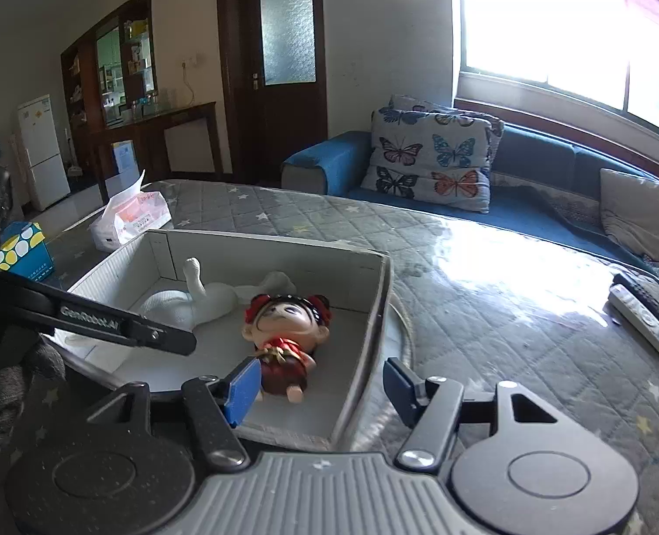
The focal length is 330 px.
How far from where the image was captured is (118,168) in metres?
3.306

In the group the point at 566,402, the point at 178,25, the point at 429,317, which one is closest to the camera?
the point at 566,402

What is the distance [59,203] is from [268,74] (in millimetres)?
3068

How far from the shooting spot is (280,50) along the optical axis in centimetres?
212.2

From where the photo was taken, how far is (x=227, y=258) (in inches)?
13.03

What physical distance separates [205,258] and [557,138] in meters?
1.918

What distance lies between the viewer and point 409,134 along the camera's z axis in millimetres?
1450

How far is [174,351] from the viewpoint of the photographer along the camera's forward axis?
0.201 m

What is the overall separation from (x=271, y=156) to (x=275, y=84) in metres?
0.581

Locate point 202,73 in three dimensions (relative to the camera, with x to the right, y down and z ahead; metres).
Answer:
(-0.989, -1.568, 2.114)

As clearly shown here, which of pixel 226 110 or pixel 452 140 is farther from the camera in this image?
pixel 226 110

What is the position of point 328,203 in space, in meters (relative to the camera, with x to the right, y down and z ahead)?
(-0.002, -0.113, 0.562)

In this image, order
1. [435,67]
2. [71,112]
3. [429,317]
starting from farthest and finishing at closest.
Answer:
[71,112] > [435,67] > [429,317]

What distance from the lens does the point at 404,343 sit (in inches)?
11.29

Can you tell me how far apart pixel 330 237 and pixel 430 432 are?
0.403 meters

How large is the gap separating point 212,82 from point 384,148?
62.22 inches

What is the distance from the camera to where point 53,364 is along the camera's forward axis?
0.135 m

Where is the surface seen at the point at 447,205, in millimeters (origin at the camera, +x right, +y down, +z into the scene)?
(524, -281, 1365)

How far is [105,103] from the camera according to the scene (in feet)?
10.361

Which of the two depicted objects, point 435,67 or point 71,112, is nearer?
point 435,67

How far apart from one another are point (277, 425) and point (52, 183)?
445.0cm

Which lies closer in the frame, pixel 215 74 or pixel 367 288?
pixel 367 288

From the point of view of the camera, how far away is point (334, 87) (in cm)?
181.8
